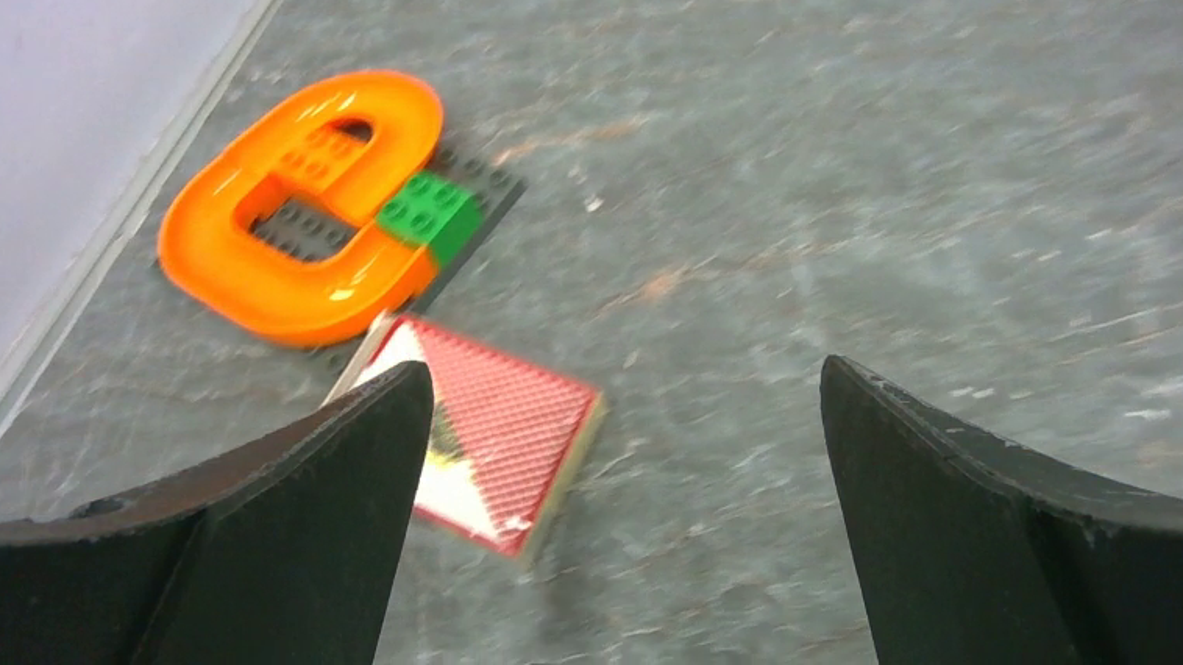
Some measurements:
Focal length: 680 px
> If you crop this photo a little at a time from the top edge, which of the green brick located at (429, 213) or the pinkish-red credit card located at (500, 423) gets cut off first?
The green brick
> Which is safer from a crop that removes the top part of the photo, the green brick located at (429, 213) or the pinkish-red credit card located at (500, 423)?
The pinkish-red credit card
